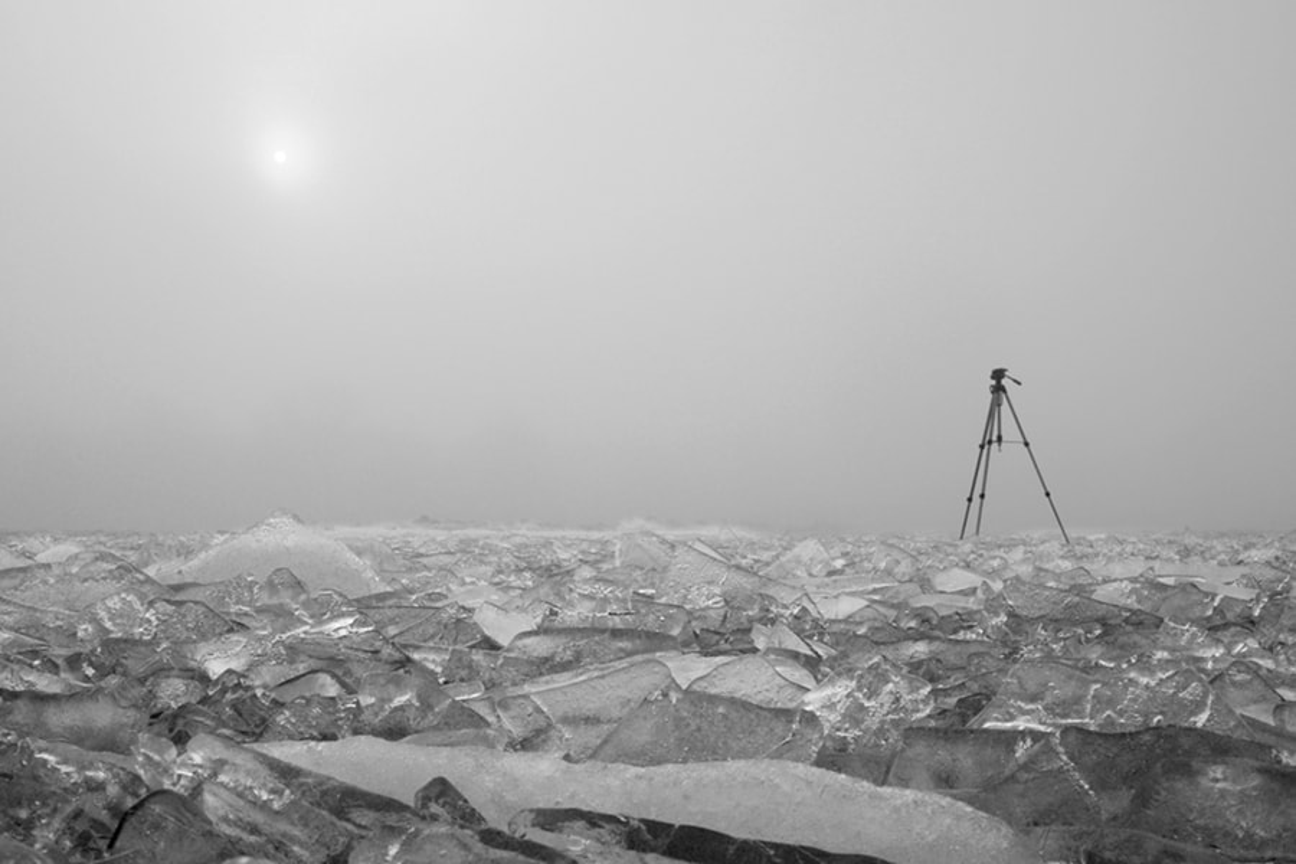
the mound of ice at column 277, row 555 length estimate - 0.88 m
